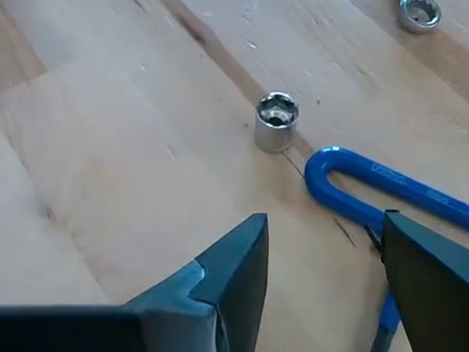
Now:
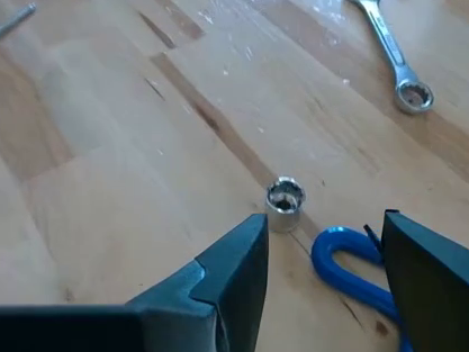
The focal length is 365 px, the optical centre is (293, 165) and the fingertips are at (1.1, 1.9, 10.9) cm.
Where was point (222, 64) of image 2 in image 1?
out of view
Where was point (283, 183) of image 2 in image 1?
[275, 97]
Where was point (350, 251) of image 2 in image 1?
[346, 171]
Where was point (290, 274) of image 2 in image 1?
[282, 196]
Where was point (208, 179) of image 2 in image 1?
[195, 96]
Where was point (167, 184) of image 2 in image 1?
[150, 102]
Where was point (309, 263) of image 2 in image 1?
[302, 184]
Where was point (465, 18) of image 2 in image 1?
out of view
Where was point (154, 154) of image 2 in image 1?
[136, 69]
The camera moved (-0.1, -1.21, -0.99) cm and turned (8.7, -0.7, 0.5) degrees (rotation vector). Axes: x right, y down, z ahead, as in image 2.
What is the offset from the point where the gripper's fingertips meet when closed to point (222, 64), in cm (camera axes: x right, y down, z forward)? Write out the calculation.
In image 1: out of view, so can't triangulate
Depth ≈ 22.5 cm
Right of the camera = (x - centre x) × depth / focal length = (222 - 293) × 22.5 / 365 = -4.4 cm
Down from the camera = (y - centre y) × depth / focal length = (64 - 165) × 22.5 / 365 = -6.2 cm
Offset = (right, down, depth) - fingertips = (-4.4, -6.2, 22.5) - (1.1, 1.9, 10.9) = (-5.5, -8.1, 11.6) cm
Between the fingers? no
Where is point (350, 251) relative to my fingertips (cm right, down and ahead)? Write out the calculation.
In image 1: (346, 171)
Lens distortion: small
With the camera's turn undone = (346, 171) rotated by (-8.7, 0.7, -0.5) degrees = (352, 227)
Parallax in y = 227 - 251 = -24 px
Pixels from centre = 227 - 165 = 62 px
Depth = (focal length × move down - pixels from centre × move ahead) / parallax = (365 × (-1.21) - 62 × (-0.99)) / (-24) = (-441.65 - (-61.38)) / (-24) = -380.27 / (-24) = 15.8 cm
Right of the camera = (x - centre x) × depth / focal length = (350 - 293) × 15.8 / 365 = 2.5 cm
Down from the camera = (y - centre y) × depth / focal length = (251 - 165) × 15.8 / 365 = 3.7 cm
Offset = (right, down, depth) - fingertips = (2.5, 3.7, 15.8) - (1.1, 1.9, 10.9) = (1.4, 1.8, 4.9) cm
Between the fingers? no
